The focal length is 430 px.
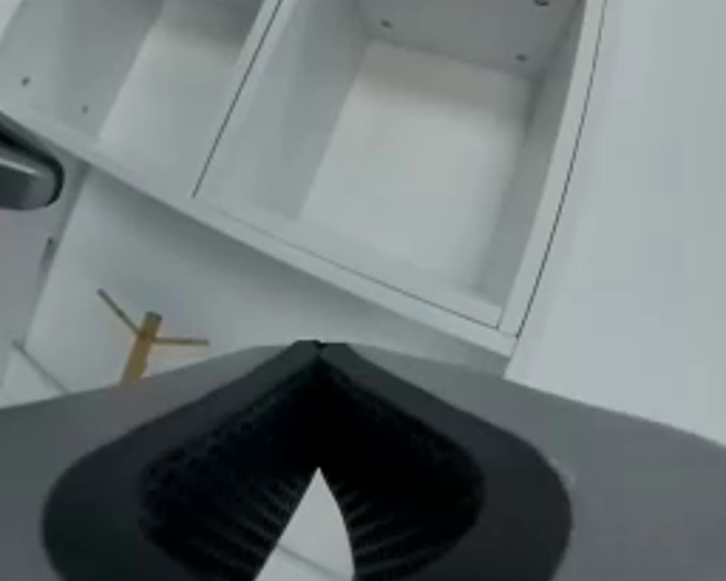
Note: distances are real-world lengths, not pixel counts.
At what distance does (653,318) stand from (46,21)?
0.906 m

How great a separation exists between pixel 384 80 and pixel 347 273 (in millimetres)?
337

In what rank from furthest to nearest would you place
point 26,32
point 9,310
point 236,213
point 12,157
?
point 9,310 → point 26,32 → point 236,213 → point 12,157

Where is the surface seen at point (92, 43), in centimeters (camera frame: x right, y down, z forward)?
(-43.6, -36.4, 51.7)

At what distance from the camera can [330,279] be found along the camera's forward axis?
34.2 cm

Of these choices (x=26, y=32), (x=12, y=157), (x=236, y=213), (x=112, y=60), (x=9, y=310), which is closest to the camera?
(x=12, y=157)

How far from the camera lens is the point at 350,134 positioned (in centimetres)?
54.9

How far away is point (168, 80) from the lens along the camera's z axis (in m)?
0.606

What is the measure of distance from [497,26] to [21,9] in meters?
0.631

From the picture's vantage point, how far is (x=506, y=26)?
0.393 metres

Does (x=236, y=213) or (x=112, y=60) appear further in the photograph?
(x=112, y=60)

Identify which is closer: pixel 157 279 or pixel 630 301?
pixel 630 301

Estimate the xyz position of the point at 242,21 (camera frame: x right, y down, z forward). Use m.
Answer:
(-0.194, -0.423, 0.571)

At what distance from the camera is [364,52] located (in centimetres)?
52.8

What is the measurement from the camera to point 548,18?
1.150 ft

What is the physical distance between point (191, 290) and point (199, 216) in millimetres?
293

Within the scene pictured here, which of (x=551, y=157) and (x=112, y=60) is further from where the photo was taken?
(x=112, y=60)

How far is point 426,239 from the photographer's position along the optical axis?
1.770ft

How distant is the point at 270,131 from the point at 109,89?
1.439 ft

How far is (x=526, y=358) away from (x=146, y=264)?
561mm

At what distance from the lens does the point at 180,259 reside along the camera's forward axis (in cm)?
61.7

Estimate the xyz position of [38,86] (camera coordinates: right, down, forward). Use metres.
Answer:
(-0.487, -0.269, 0.478)

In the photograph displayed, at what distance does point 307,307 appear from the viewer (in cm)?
58.2
